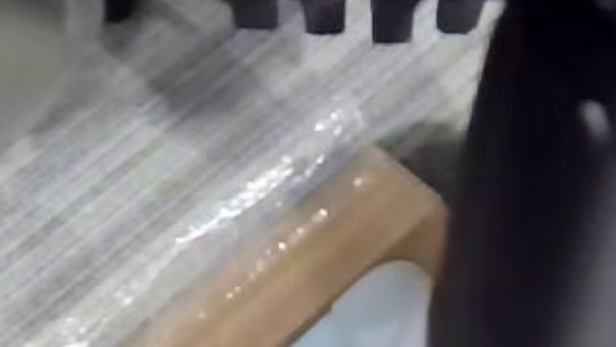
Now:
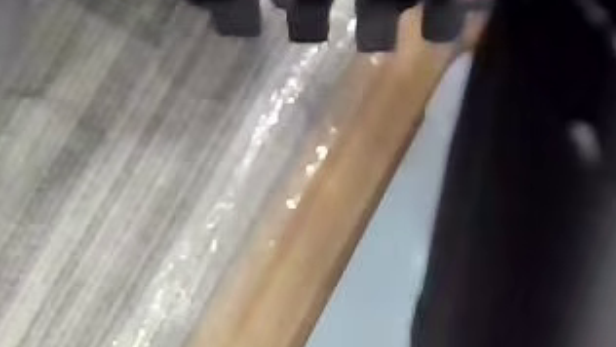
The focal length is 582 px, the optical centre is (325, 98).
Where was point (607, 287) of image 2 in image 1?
moved
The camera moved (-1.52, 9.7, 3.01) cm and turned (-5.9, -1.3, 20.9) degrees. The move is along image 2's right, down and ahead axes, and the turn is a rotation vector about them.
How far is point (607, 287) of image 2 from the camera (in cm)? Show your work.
Same point in image 1: it moved, so can't triangulate
Depth ≈ 4.7 cm
